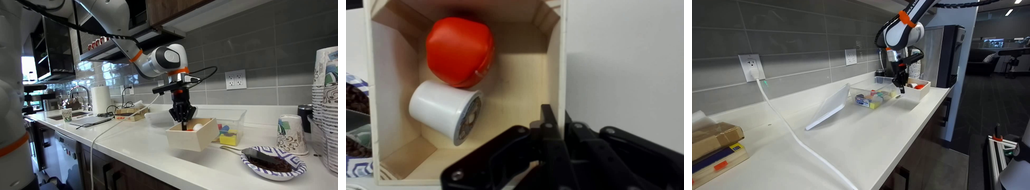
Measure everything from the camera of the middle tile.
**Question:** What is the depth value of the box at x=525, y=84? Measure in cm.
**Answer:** 19.0

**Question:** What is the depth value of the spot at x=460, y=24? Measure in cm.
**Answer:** 14.8

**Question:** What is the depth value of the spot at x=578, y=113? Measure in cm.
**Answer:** 25.0

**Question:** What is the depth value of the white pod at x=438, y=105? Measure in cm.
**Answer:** 15.5

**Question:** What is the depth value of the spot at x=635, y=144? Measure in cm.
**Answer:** 10.6

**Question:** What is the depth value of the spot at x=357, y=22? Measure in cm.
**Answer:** 26.8

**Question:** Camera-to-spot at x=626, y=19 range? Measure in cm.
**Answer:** 22.3

